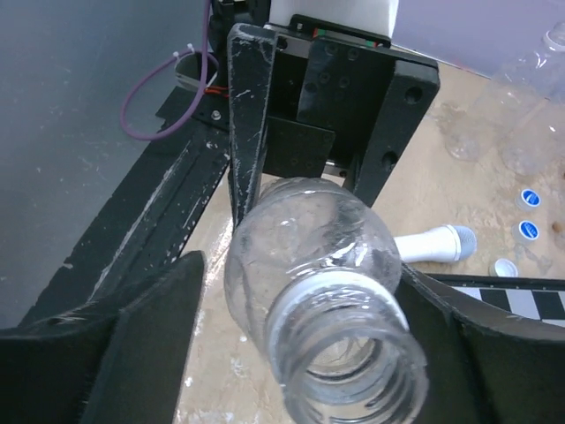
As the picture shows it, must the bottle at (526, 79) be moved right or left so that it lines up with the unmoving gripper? left
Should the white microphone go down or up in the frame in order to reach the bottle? up
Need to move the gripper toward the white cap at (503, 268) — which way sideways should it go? right
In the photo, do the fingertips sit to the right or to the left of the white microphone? left
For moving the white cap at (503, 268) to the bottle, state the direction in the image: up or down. up
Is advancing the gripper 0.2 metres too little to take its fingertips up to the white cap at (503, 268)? No
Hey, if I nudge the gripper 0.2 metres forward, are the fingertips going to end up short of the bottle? Yes
